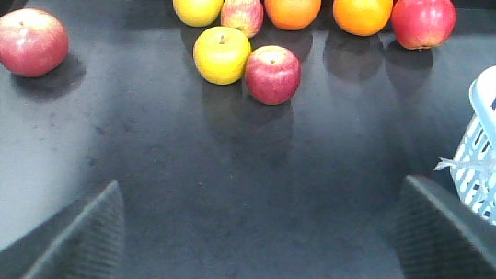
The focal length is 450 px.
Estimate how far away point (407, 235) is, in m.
0.116
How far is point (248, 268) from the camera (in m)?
0.474
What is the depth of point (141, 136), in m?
0.582
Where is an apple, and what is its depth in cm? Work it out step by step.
Pixel: (28, 38)
Endpoints: (29, 8), (29, 76)
Span in pixels = 76 - 8 = 68 px
True span ≈ 9.1 cm
Depth = focal length × true span / span in pixels = 450 × 9.1 / 68 = 60.2 cm
